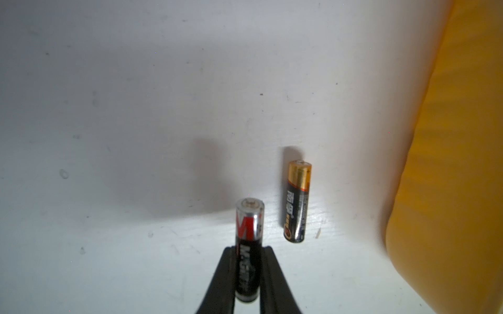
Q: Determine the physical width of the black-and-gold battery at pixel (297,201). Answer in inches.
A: About 0.5 in.
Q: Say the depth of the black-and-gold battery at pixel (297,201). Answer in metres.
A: About 0.106 m.
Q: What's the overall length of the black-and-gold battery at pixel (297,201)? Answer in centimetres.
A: About 4.9 cm.
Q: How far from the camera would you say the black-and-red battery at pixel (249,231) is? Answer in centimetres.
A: About 7.8 cm.
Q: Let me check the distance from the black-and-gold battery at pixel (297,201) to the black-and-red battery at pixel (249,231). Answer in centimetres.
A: About 4.1 cm.
